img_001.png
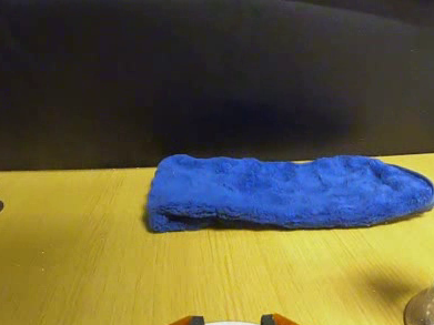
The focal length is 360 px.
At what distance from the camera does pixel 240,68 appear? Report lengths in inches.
16.5 in
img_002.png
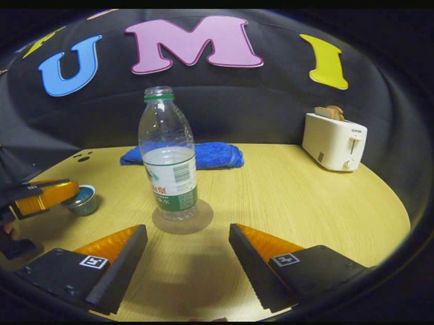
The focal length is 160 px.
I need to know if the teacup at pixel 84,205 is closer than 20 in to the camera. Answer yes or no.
yes
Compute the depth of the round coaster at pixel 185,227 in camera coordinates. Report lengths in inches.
8.1 in
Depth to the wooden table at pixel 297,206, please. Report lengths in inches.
10.0 in
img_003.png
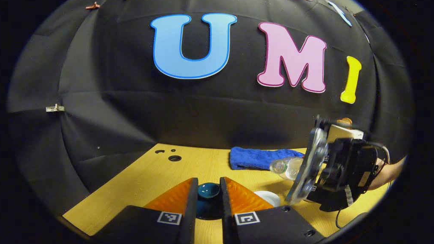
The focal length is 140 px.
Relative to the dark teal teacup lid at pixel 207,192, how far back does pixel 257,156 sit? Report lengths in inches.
15.8 in
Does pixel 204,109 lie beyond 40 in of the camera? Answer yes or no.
no
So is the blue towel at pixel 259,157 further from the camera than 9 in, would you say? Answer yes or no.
yes
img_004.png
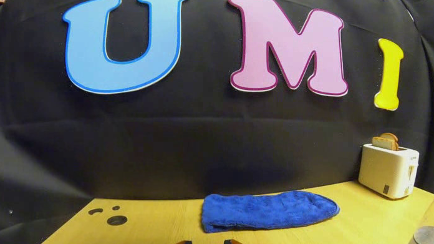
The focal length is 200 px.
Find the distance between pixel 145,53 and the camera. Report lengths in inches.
15.6 in
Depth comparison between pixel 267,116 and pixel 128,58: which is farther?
pixel 267,116
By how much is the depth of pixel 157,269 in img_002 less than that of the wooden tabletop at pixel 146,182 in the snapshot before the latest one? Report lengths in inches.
7.8 in
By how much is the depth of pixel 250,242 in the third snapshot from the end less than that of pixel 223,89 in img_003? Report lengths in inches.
14.7 in
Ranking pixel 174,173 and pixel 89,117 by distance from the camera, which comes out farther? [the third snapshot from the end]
pixel 89,117
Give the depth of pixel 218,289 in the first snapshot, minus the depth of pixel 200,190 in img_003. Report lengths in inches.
5.8 in
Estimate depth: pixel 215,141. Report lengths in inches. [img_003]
23.8 in
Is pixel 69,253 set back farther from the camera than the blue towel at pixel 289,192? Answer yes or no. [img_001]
no
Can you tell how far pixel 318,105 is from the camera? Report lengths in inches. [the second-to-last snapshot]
19.4 in
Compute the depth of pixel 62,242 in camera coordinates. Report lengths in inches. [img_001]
12.9 in
